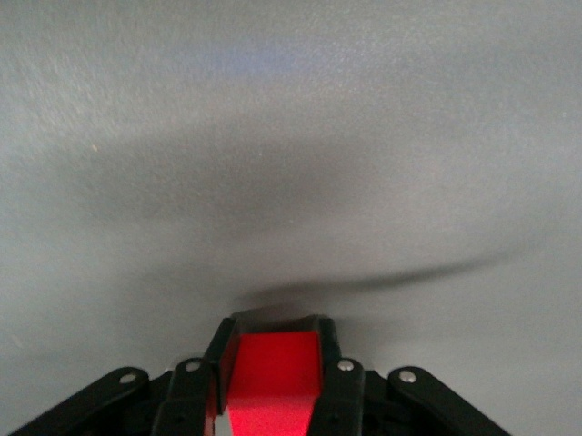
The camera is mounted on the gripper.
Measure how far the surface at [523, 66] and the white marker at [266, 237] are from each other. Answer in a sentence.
I'd need a view that shows the white marker, and this one doesn't.

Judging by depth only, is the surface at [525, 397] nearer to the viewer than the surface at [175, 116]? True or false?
false

